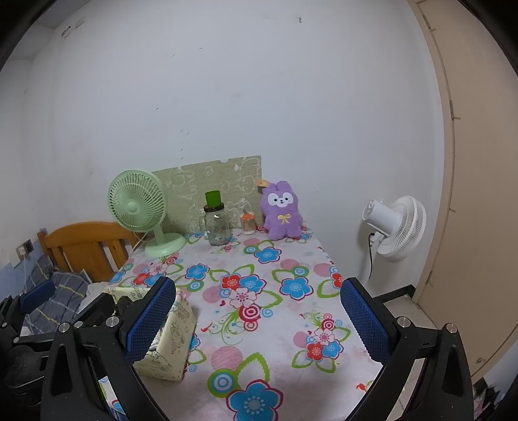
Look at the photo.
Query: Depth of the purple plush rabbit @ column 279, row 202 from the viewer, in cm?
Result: 70.1 cm
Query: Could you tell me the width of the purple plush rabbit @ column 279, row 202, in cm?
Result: 12.3 cm
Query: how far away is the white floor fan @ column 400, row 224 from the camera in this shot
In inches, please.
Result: 25.5 in
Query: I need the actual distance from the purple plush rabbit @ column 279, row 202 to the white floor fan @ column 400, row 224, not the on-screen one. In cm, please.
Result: 50.0 cm
